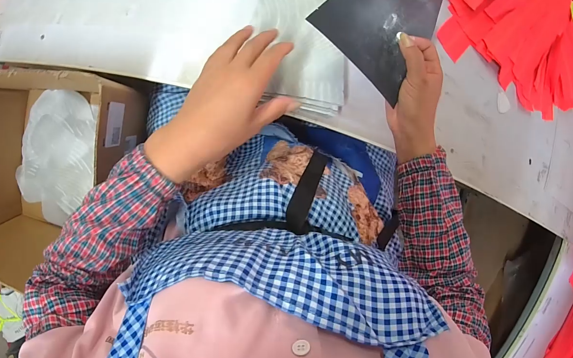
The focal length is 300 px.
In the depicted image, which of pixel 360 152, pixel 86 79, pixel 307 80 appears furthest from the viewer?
pixel 360 152

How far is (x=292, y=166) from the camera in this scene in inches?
15.41

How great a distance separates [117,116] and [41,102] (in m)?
0.368

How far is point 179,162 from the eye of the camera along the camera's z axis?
0.246 metres

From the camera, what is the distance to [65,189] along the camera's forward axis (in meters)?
0.536

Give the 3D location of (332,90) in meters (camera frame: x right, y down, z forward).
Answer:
(0.064, -0.119, 0.386)

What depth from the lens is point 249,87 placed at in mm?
256

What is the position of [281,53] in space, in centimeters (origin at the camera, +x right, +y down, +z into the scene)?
(-0.3, -12.5, 27.7)

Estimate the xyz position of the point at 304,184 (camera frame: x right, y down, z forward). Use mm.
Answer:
(21, 7, 351)

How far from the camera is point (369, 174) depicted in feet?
1.557

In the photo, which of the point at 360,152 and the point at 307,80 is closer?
the point at 307,80

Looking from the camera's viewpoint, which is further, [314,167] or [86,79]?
[314,167]

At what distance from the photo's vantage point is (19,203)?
53.5cm

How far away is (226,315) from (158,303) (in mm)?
46

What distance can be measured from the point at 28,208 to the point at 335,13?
796 mm

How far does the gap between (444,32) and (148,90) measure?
51.8cm

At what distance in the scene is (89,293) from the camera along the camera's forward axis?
226 mm

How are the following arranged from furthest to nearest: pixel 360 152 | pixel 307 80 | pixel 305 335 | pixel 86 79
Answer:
pixel 360 152 > pixel 307 80 > pixel 86 79 > pixel 305 335

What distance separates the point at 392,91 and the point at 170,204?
300mm

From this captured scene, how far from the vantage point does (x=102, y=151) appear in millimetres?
321

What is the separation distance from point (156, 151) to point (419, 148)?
11.11 inches

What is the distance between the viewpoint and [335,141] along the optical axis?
0.499 meters
